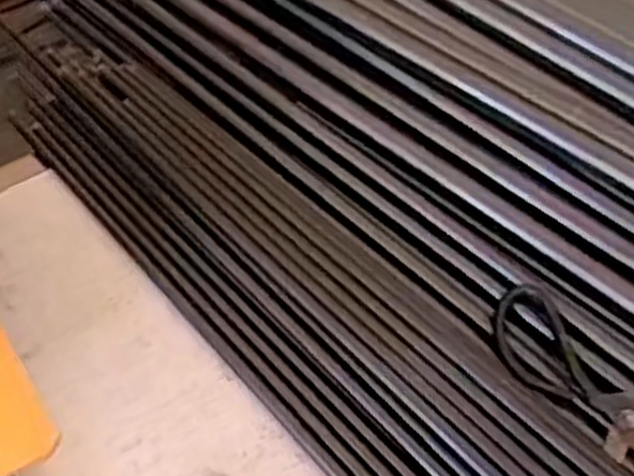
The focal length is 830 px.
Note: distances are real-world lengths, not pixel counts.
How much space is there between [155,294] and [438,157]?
0.27 metres

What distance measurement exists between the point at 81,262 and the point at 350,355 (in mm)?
226

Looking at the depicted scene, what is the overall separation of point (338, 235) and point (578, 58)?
0.860 ft

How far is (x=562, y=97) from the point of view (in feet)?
2.53

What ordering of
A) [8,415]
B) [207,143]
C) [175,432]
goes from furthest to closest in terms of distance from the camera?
[207,143], [175,432], [8,415]

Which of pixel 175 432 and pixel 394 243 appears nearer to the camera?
pixel 175 432

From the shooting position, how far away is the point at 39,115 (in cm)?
73.1

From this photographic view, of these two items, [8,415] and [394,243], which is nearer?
[8,415]

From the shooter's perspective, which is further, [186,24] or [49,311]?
[186,24]

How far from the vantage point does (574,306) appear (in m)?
0.68

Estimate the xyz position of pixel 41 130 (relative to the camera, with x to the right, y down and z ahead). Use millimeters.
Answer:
(-247, -97, 727)

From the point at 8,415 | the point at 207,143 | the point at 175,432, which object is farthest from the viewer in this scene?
the point at 207,143

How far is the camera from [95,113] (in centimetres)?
74.5

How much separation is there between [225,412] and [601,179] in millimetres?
364

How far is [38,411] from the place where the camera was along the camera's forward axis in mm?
449

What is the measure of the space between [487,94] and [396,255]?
0.551 feet

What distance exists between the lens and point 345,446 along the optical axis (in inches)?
23.48

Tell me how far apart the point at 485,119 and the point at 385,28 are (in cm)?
12.9

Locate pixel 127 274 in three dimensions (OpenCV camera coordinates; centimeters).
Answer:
(-15.2, 3.0, 65.4)

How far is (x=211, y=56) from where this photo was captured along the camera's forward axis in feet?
2.62

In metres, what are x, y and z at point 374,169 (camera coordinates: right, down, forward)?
(0.045, -0.056, 0.748)

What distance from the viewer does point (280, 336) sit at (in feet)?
2.10

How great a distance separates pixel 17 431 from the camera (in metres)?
0.44
